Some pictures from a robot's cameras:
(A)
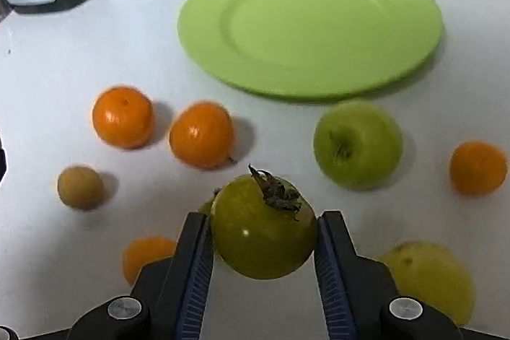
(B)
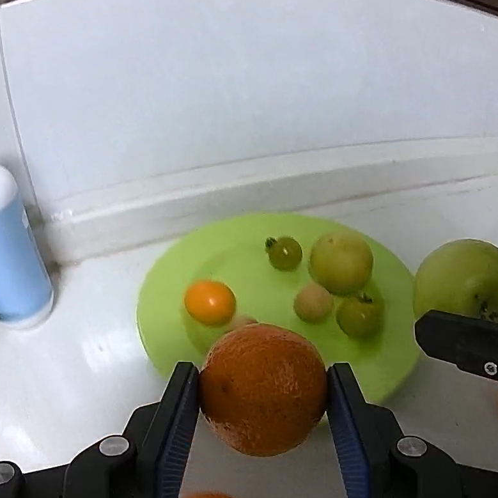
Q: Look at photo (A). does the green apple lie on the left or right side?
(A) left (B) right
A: (B)
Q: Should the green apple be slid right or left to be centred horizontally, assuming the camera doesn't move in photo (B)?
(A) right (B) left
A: (B)
